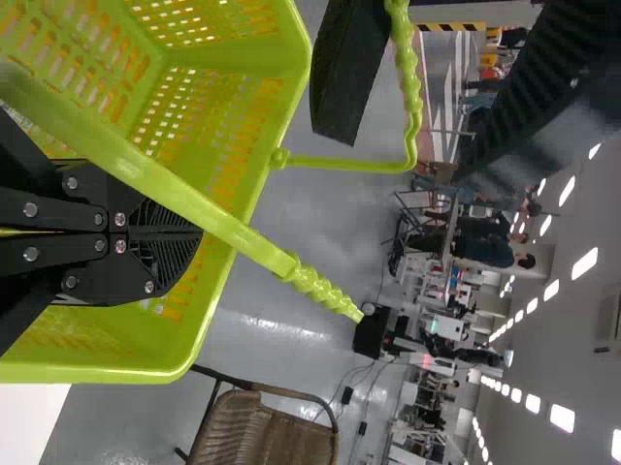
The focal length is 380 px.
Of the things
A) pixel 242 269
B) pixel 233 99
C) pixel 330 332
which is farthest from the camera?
pixel 330 332

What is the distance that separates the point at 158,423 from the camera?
65.06 inches

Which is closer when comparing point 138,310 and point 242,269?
point 138,310

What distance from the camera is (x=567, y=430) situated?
5.058 metres

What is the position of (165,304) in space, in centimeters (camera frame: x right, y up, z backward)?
(-13.4, -6.7, -34.3)

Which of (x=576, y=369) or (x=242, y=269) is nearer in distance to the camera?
(x=242, y=269)

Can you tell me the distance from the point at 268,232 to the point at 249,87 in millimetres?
1789

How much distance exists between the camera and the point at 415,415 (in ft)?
28.227

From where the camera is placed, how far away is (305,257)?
2678mm

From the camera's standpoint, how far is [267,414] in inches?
62.54

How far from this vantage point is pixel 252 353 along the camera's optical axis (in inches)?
89.99

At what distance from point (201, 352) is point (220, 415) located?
0.552 meters

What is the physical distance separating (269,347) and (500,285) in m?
8.050

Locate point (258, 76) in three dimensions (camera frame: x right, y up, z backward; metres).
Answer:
(-0.060, 0.165, -0.405)

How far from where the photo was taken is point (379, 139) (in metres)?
3.783

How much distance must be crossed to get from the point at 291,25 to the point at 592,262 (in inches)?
256.13

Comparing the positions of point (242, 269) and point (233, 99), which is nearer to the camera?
point (233, 99)

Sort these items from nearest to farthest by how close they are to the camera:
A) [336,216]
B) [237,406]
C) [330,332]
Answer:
[237,406] → [336,216] → [330,332]

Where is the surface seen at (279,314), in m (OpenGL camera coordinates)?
(-0.229, -0.554, -2.514)

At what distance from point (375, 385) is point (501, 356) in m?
2.548

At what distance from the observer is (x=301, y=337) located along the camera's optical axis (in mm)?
2918

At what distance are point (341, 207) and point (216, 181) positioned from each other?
2.799m

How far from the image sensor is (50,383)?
0.764ft
